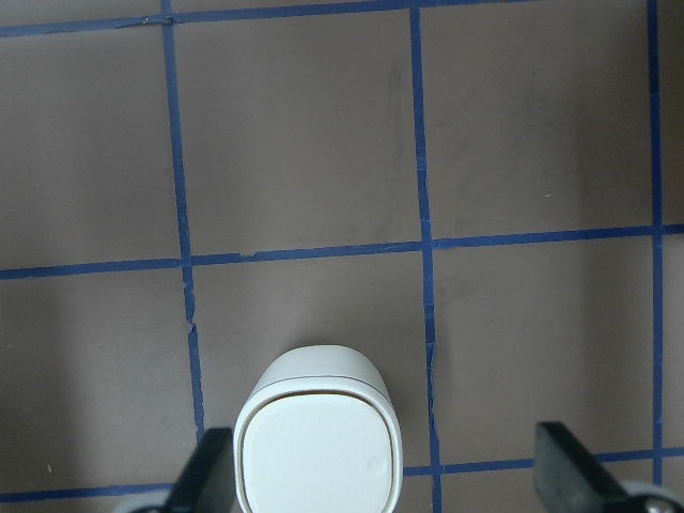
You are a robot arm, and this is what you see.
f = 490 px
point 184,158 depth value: 48.7 centimeters.
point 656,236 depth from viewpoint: 50.4 centimeters.
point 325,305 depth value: 50.6 centimeters.
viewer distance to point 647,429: 52.2 centimeters.
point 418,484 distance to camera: 52.5 centimeters.
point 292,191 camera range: 49.3 centimeters.
